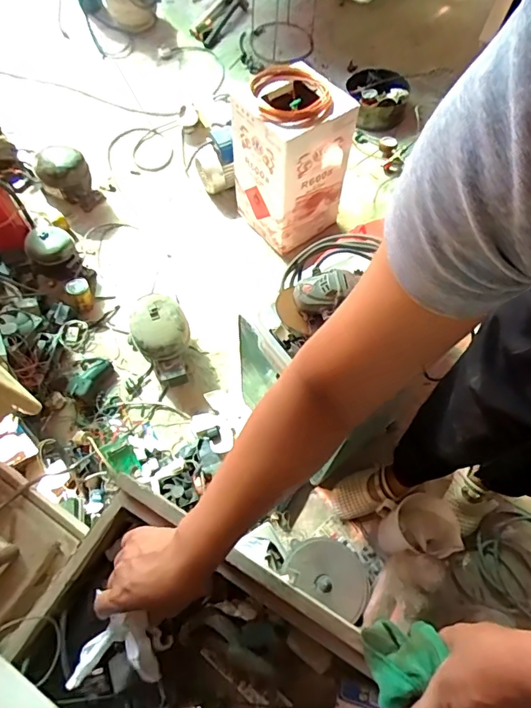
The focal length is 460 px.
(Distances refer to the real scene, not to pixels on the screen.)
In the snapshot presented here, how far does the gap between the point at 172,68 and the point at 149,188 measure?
54.2 centimetres

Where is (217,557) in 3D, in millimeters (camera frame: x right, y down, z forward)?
(-44, 188, 422)

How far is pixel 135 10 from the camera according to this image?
66.64 inches

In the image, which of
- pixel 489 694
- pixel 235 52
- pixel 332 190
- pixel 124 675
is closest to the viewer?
pixel 489 694

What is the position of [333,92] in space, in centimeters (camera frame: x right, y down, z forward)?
(17.5, -66.7, 116.7)

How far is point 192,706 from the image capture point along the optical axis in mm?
513

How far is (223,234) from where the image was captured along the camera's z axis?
1.515 meters

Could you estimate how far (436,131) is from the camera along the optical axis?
20.4cm

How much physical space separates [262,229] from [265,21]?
43.71 inches

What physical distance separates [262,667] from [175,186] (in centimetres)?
144.1

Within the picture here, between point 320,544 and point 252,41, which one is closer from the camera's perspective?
point 320,544

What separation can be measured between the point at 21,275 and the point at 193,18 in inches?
53.30

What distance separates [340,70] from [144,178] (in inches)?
39.84

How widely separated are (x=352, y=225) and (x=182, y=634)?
1347 mm

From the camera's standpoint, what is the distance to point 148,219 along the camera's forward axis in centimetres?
153.2

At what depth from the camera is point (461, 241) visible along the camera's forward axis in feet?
0.689

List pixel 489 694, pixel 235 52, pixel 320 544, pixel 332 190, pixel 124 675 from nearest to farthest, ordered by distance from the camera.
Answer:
pixel 489 694
pixel 124 675
pixel 320 544
pixel 332 190
pixel 235 52

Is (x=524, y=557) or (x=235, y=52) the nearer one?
(x=524, y=557)

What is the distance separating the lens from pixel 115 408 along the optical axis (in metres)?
1.225

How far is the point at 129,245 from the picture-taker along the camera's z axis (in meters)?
1.478

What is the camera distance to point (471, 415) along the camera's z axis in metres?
0.644

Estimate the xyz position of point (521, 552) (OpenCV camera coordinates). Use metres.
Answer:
(0.633, 0.492, 1.130)

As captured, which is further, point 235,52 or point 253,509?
point 235,52
